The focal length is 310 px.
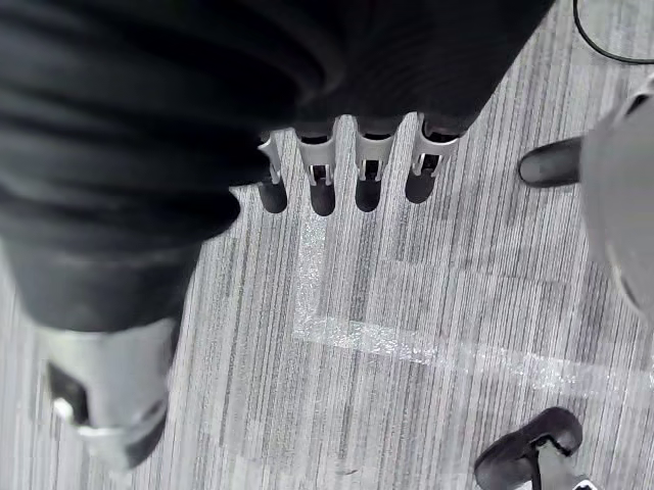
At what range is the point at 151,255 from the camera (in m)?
0.060

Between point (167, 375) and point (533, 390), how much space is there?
0.594 metres

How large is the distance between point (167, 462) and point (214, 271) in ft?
1.577

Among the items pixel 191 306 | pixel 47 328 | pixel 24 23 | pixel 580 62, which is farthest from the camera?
pixel 191 306

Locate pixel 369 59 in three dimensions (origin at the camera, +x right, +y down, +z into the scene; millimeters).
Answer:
(11, -42, 65)

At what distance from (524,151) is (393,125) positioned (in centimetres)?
51.8

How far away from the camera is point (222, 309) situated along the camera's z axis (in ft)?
2.255

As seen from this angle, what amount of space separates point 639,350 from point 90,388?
65.7cm

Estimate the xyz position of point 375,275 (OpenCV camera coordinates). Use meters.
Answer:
(0.106, 0.034, 0.577)

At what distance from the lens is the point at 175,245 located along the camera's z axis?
0.203 ft

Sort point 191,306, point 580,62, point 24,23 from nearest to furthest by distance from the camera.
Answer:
point 24,23 < point 580,62 < point 191,306

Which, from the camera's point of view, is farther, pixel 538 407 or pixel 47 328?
pixel 538 407

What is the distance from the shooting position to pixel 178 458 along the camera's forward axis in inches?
28.53

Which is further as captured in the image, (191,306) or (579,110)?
(191,306)

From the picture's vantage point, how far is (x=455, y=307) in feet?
1.749

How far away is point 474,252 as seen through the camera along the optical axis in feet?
1.721

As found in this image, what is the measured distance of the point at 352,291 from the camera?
591 mm

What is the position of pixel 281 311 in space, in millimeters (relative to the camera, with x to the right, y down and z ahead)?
(-77, 114, 639)

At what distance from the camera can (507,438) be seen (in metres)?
0.442

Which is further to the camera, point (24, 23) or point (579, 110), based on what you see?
point (579, 110)

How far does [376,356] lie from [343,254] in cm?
20.1

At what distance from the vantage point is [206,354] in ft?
2.303

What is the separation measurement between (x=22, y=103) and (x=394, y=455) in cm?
66.8
